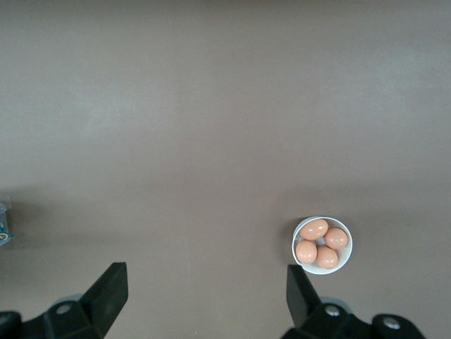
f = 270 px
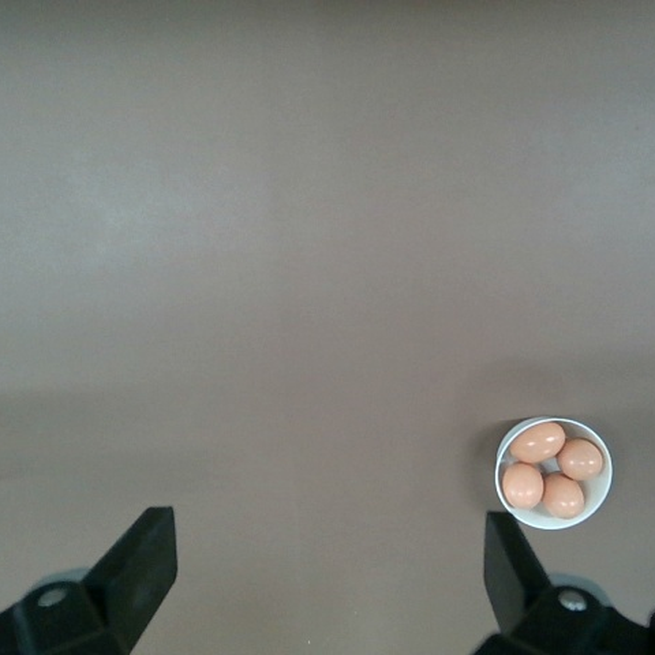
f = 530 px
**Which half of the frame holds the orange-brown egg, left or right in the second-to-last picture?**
right

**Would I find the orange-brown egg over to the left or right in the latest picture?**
right

